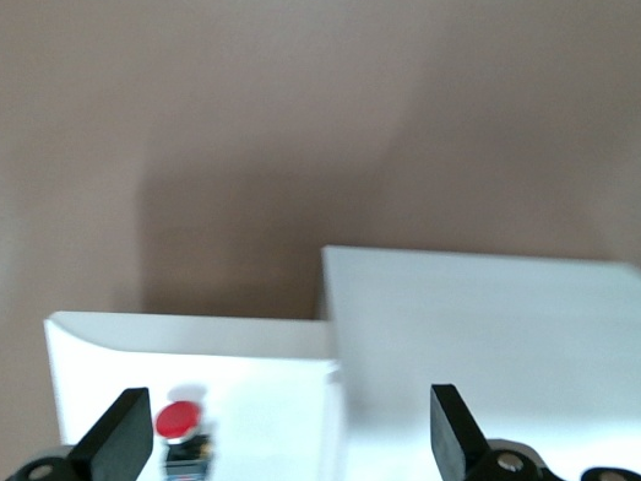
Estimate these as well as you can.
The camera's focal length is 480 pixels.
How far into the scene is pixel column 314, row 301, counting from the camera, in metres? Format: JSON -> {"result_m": 0.549}
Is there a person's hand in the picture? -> No, there isn't.
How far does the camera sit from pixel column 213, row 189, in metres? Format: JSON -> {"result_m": 0.501}
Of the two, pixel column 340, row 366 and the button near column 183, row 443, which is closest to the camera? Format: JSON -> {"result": "pixel column 340, row 366"}
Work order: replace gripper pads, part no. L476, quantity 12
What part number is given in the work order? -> L476
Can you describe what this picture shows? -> Two dark gripper fingers reach in from the bottom edge over white box-like surfaces, with a small item that has a round red top between them and a plain brownish surface behind.
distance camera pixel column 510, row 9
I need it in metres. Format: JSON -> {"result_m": 0.451}
